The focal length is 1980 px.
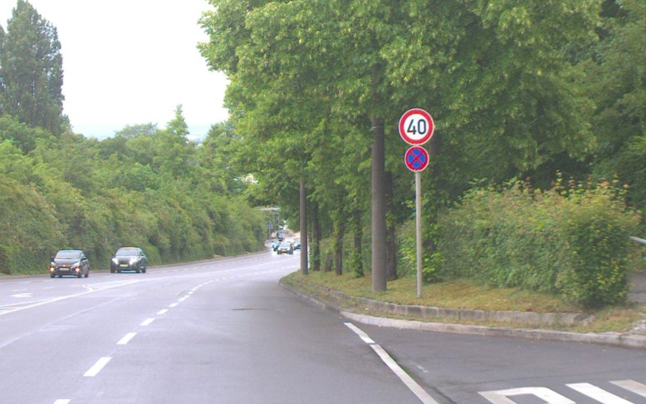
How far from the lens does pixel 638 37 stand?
42328 mm

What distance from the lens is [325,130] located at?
49133mm

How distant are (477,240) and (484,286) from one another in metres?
1.14

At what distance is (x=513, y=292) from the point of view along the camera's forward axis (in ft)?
102

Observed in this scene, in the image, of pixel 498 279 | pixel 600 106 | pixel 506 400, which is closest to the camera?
pixel 506 400

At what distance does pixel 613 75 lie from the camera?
39098 millimetres

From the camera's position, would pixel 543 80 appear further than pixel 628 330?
Yes

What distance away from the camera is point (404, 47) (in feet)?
114

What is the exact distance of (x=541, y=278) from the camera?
94.2ft

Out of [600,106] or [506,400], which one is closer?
[506,400]

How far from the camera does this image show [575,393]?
58.0 feet

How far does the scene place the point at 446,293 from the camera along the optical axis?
113 feet

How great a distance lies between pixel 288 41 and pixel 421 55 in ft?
8.06

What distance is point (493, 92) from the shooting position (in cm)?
3461

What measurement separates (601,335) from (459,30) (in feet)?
39.4

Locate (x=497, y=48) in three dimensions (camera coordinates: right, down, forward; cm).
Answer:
(307, -267, 3511)

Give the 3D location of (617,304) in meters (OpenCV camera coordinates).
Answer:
(3.69, 1.28, 24.96)

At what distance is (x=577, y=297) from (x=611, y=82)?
44.0ft

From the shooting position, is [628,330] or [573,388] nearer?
[573,388]

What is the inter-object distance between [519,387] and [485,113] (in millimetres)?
15825

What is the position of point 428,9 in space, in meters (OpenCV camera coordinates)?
(1.85, -3.35, 34.93)

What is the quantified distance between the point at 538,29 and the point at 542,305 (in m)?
7.23

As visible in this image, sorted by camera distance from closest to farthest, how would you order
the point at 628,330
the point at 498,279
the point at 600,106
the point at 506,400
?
1. the point at 506,400
2. the point at 628,330
3. the point at 498,279
4. the point at 600,106
